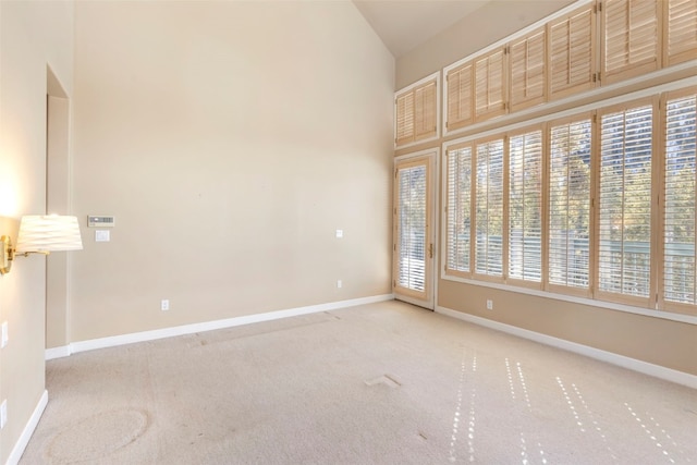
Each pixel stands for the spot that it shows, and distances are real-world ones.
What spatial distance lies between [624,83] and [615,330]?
2.36m

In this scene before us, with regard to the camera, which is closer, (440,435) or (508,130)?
(440,435)

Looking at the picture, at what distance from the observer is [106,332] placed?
3.72m

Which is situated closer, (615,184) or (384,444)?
(384,444)

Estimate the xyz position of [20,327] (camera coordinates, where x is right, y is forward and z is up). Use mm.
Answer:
(-1975, 2061, -570)

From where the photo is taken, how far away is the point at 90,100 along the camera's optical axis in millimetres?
3586

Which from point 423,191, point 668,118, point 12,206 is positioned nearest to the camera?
point 12,206

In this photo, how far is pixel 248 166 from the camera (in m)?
4.54

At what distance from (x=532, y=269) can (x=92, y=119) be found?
510cm

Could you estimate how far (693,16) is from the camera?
2.84 meters

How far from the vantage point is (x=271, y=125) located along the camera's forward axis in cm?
471

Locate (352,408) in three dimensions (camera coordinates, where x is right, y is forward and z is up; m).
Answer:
(0.03, 2.49, -1.28)

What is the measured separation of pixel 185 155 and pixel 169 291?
1.63 metres

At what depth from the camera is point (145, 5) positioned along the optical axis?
12.5 feet

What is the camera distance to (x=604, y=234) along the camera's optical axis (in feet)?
11.0

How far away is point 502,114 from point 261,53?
324cm

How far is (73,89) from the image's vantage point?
350cm

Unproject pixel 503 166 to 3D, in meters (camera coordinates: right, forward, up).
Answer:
(1.92, 4.24, 0.82)

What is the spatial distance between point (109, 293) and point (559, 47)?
18.3ft

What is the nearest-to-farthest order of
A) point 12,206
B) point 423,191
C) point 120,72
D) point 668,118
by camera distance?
1. point 12,206
2. point 668,118
3. point 120,72
4. point 423,191

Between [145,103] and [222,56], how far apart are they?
44.8 inches

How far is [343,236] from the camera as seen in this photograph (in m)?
5.43

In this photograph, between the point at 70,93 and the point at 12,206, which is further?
the point at 70,93
